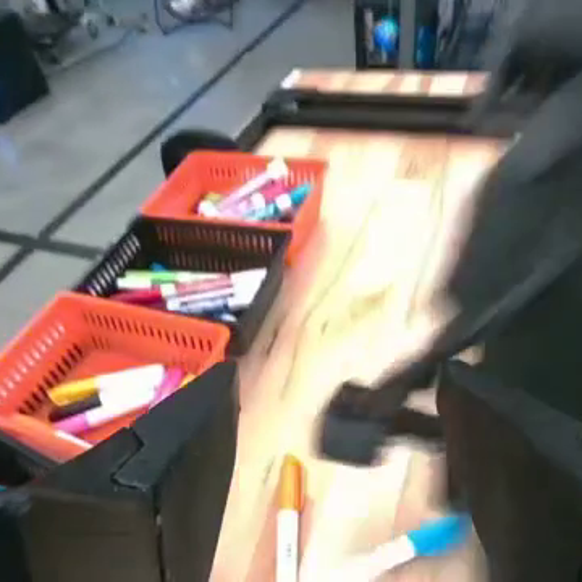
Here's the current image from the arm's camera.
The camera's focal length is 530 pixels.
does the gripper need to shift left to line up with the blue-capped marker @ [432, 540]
No
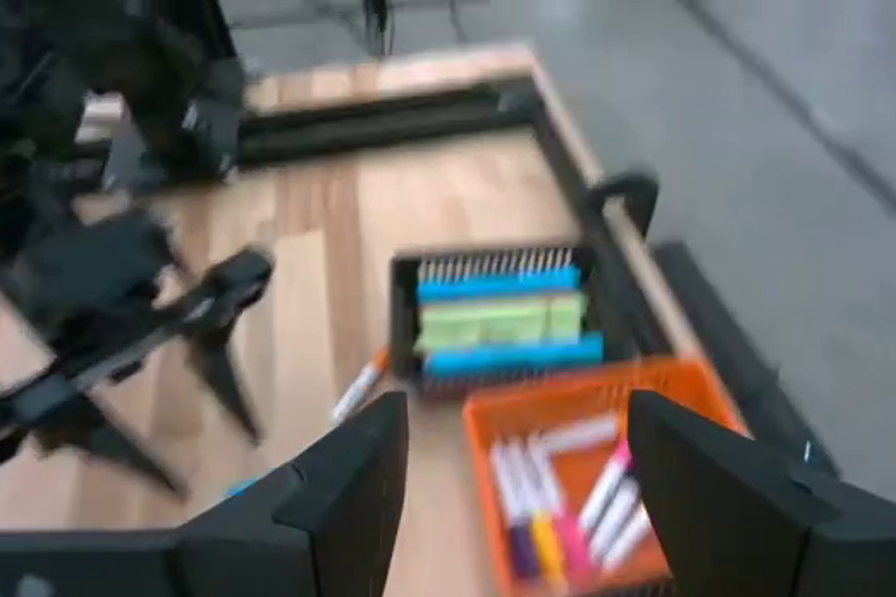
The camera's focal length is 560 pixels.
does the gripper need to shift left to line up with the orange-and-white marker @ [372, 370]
Yes
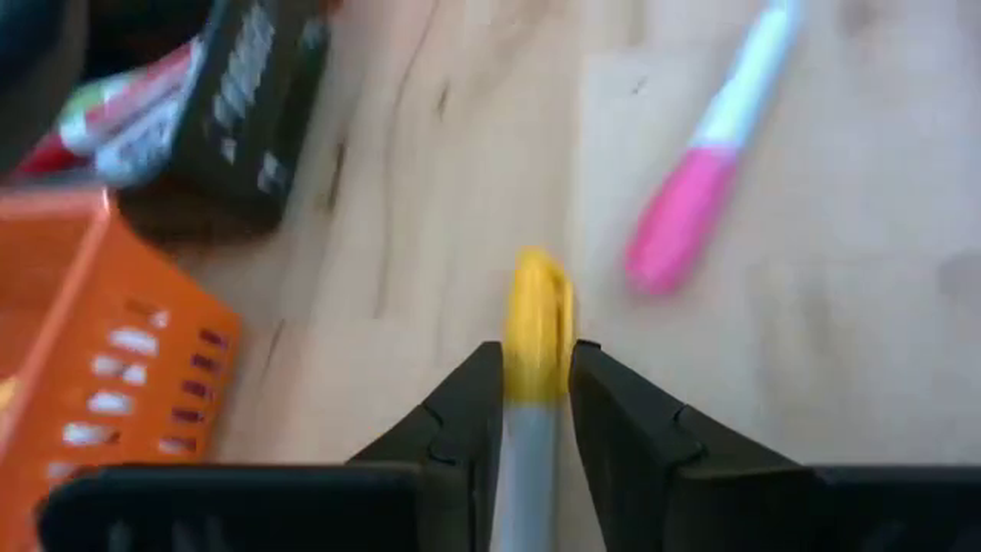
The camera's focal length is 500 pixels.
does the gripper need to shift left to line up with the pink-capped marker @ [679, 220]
No
